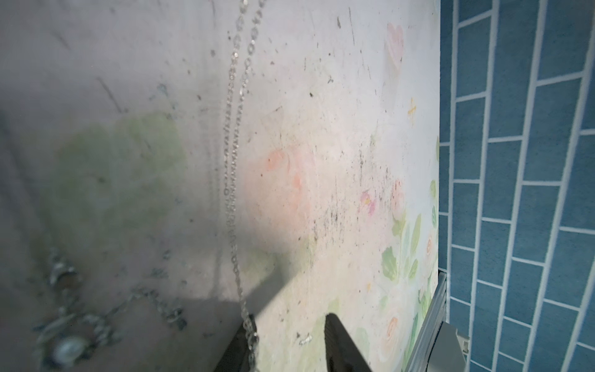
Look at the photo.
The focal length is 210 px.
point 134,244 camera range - 6.3 centimetres
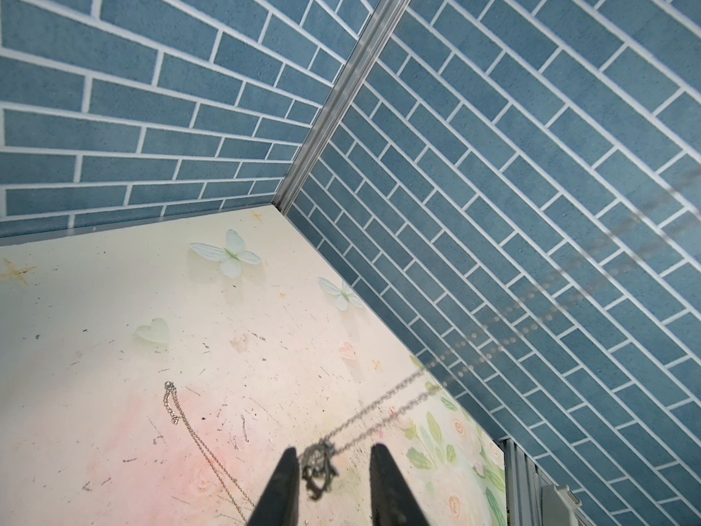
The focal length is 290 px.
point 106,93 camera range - 29.5 centimetres
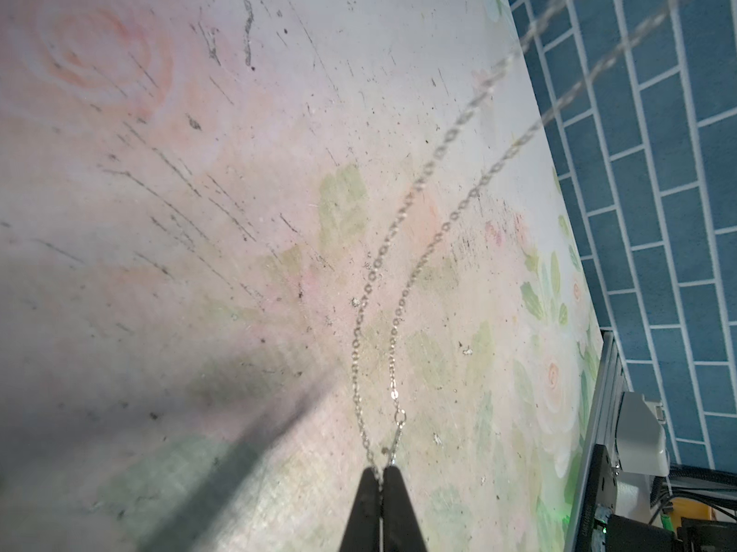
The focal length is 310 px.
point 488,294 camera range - 23.2 centimetres
